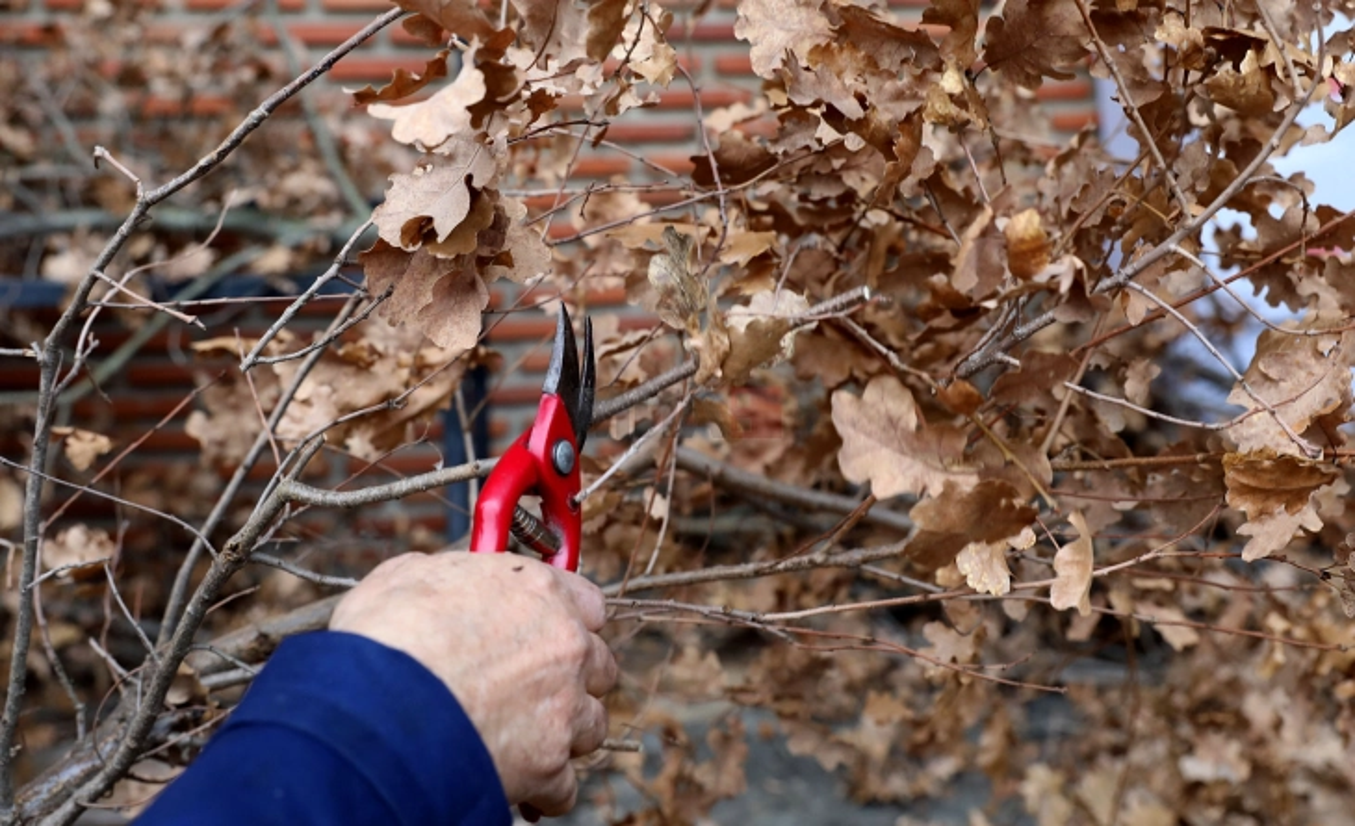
How far back from the lens is the curved metal blade at (568, 375)? -> The scene depth at the curved metal blade at (568, 375) is 80.0 centimetres.
Depth estimate for the pruning shears at (544, 463), please. -> From where the picture was taken, the pruning shears at (544, 463) are about 78.0 centimetres away.
The curved metal blade at (568, 375) less wide than 4 centimetres? -> yes
How far off is the dry oak leaf at (897, 442) from whoever took this picture? -> The distance from the camera to the dry oak leaf at (897, 442) is 75.9 centimetres.
Quick check: how far is the pruning shears at (544, 463) from the curved metal blade at (568, 375)? -> The vector from the pruning shears at (544, 463) to the curved metal blade at (568, 375) has a length of 4.6 centimetres.
